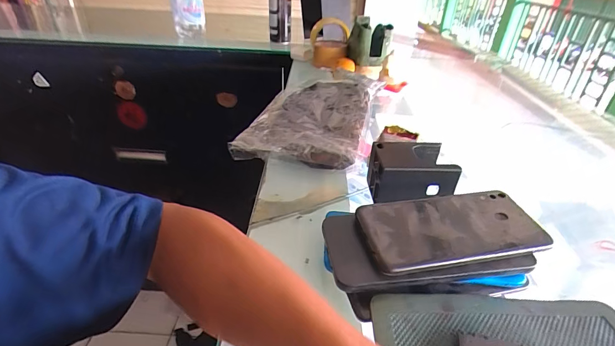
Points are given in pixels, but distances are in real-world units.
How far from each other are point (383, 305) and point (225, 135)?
0.863 meters

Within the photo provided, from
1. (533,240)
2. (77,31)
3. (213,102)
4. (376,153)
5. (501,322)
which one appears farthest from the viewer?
(77,31)

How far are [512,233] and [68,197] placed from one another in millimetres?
352

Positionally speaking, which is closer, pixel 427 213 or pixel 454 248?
pixel 454 248

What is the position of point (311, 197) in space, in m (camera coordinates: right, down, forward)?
(0.004, 0.028, 0.381)

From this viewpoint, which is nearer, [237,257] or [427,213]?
[237,257]

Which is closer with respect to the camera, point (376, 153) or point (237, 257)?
point (237, 257)

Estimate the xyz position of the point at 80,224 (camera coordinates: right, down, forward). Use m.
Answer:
(-0.163, 0.037, 0.244)

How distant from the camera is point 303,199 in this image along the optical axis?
376 millimetres

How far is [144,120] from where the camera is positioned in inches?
40.23

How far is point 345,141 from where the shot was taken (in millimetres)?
446

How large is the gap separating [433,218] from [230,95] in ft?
2.555

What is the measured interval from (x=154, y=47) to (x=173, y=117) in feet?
0.734

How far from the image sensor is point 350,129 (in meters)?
0.479

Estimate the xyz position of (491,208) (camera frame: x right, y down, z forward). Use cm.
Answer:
(16.5, 3.2, 30.4)

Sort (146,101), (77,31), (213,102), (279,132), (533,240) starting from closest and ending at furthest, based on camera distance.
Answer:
(533,240) < (279,132) < (213,102) < (146,101) < (77,31)

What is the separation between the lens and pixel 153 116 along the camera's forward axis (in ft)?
3.661

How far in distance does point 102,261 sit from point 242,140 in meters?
0.231

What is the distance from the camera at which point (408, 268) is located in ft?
0.841

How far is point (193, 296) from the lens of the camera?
0.235 m

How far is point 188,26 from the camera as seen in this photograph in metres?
0.996

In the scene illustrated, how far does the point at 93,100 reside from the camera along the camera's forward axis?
1.013 m
